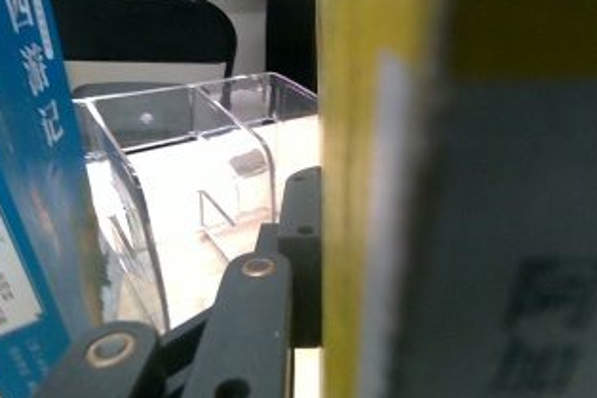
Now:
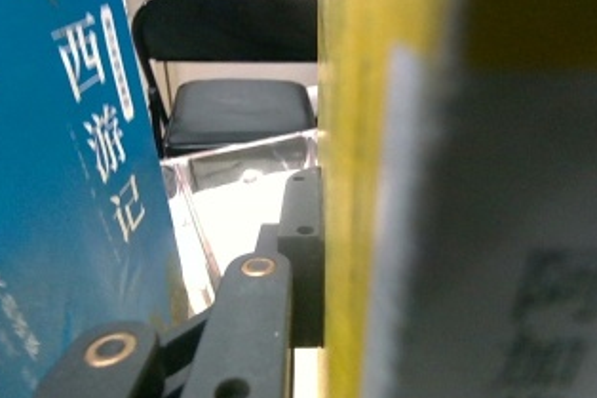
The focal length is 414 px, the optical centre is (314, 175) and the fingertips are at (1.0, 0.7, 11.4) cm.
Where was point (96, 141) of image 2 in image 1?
[28, 65]
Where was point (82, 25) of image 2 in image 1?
out of view
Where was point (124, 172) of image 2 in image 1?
[47, 94]
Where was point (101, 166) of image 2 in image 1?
[32, 83]
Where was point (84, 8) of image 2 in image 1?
out of view
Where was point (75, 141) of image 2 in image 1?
[16, 58]
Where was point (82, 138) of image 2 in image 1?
[19, 58]
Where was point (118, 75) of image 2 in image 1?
[42, 24]
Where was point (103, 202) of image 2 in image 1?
[33, 110]
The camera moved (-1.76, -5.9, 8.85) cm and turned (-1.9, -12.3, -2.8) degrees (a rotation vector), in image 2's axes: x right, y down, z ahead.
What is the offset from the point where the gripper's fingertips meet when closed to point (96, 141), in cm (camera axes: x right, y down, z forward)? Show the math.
In image 1: (28, 65)
Lens distortion: small
With the camera's turn undone = (28, 65) rotated by (1.9, 12.3, 2.8) degrees = (147, 53)
Parallax in y = 53 − 141 = -88 px
Pixels from centre = 53 − 175 = -122 px
Depth = (focal length × move down − pixels from centre × move ahead) / parallax = (414 × (-5.9) − (-122) × 8.85) / (-88) = (-2442.6 − (-1079.7)) / (-88) = -1362.9 / (-88) = 15.5 cm
Right of the camera = (x − centre x) × depth / focal length = (96 − 314) × 15.5 / 414 = -8.2 cm
Down from the camera = (y − centre y) × depth / focal length = (141 − 175) × 15.5 / 414 = -1.3 cm
Offset = (right, down, depth) − fingertips = (-8.2, -1.3, 15.5) − (1.0, 0.7, 11.4) = (-9.2, -2.0, 4.1) cm
Between the fingers? no
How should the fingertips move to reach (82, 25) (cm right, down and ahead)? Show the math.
In image 1: out of view, so can't triangulate
Depth ≈ 14.0 cm
Right of the camera = (x − centre x) × depth / focal length = (82 − 314) × 14.0 / 414 = -7.8 cm
Down from the camera = (y − centre y) × depth / focal length = (25 − 175) × 14.0 / 414 = -5.1 cm
Offset = (right, down, depth) − fingertips = (-7.8, -5.1, 14.0) − (1.0, 0.7, 11.4) = (-8.8, -5.8, 2.6) cm
Between the fingers? no
